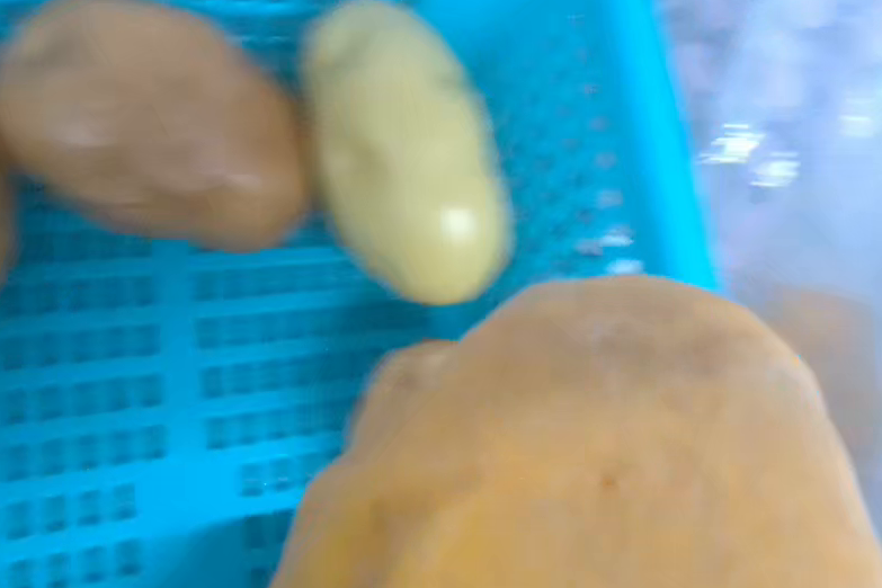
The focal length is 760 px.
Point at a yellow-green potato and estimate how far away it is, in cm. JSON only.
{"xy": [411, 181], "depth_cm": 22.3}
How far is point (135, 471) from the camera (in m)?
0.231
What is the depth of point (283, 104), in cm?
23.2
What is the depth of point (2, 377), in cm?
22.4
